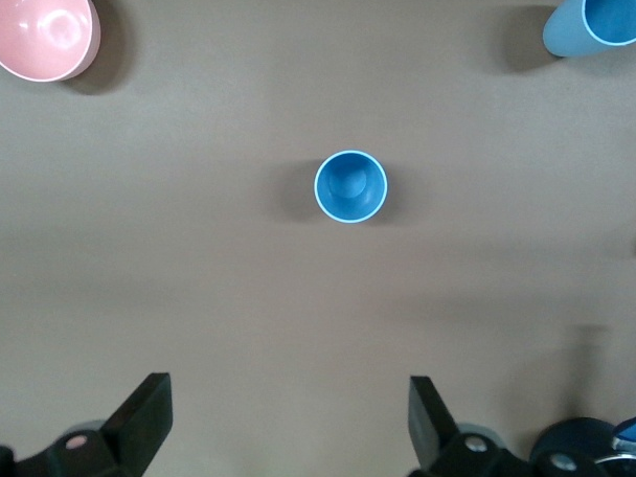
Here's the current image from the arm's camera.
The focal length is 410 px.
[request] Which sits further from the lens, the pink bowl seen at x=39, y=28 or point x=452, y=373?
[reply] point x=452, y=373
[request] For this photo, is point x=492, y=392 or point x=550, y=109 closer to the camera?
[reply] point x=550, y=109
[request] Which of these two is further from the camera: point x=138, y=24, point x=58, y=286?
[reply] point x=58, y=286
[request] Find the depth of the sky-blue cup seen at x=350, y=186. Round it.
[reply] 54 centimetres
[request] What distance is point x=264, y=263 from the camera at? Round it.
[reply] 57 centimetres
[request] At what distance from the camera does point x=228, y=179 appear? Round it.
[reply] 55 centimetres
[request] Find the distance between the sky-blue cup seen at x=350, y=186 and the pink bowl seen at x=39, y=28. Round it.
[reply] 44 centimetres
